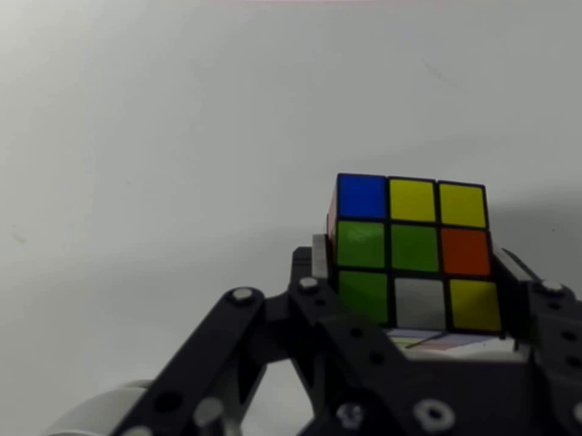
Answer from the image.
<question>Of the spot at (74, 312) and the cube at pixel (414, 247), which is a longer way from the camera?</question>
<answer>the spot at (74, 312)</answer>
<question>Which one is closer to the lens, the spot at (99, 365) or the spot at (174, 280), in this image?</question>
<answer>the spot at (174, 280)</answer>
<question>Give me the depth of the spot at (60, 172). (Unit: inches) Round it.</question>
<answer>roughly 12 inches</answer>
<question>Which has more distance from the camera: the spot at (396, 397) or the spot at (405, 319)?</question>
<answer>the spot at (405, 319)</answer>
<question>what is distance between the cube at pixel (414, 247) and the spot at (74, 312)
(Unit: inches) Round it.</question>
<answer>roughly 13 inches</answer>
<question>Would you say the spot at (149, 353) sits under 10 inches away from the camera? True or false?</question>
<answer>false</answer>
